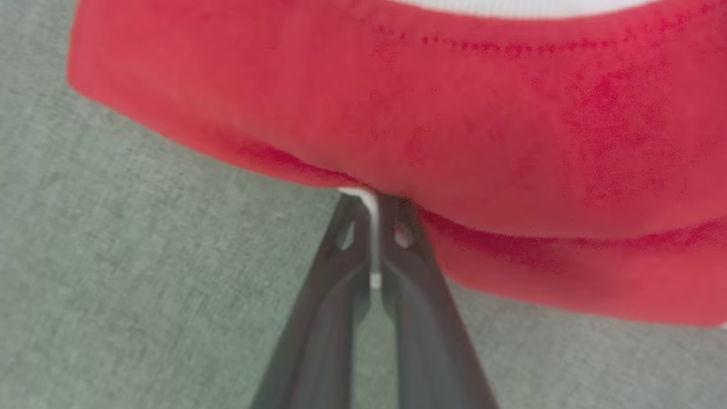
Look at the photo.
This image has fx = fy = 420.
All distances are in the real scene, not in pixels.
pixel <672, 386> ↔ pixel <96, 122> distance - 15.9 cm
pixel <278, 36> distance from viewpoint - 8.8 cm
pixel <672, 386> depth - 10.9 cm
